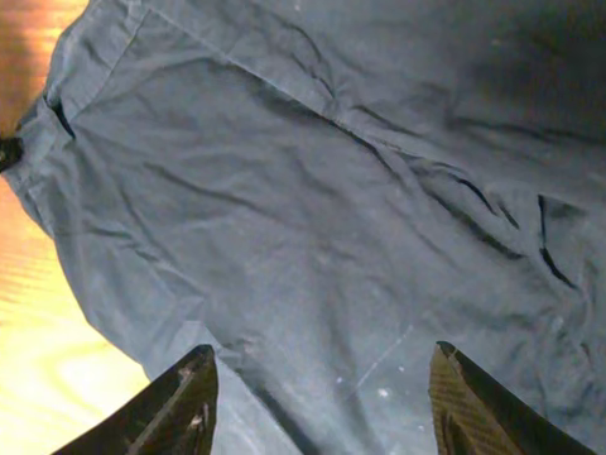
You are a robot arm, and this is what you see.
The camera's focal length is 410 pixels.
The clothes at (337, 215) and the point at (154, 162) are 0.139 m apart.
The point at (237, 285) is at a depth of 0.281 m.
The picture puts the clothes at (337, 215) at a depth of 0.251 m.
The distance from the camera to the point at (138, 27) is 0.289 m.
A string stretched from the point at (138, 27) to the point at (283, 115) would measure 0.128 m.
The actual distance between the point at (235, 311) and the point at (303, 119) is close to 0.136 m.
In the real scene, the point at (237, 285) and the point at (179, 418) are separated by 0.209 m, point to point.
